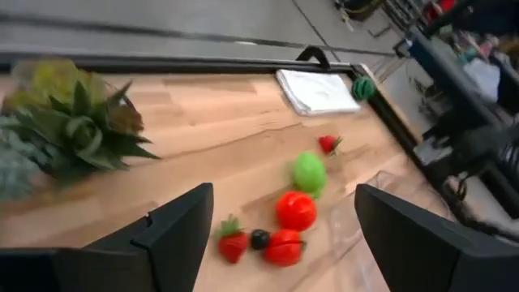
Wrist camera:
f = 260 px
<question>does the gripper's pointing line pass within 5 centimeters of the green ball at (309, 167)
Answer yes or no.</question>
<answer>no</answer>
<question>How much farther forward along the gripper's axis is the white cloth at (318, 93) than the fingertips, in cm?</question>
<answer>40.7 centimeters along the approach axis.</answer>
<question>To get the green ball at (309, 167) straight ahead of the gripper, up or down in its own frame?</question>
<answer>Move the gripper down.</answer>
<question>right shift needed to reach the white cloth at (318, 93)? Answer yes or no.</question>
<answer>yes</answer>
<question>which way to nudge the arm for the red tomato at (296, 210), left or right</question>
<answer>Right, judging by the image.</answer>
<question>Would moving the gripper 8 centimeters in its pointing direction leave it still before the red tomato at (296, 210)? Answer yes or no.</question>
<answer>yes</answer>
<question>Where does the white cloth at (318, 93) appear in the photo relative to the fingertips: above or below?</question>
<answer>In the photo, the white cloth at (318, 93) is above the fingertips.</answer>
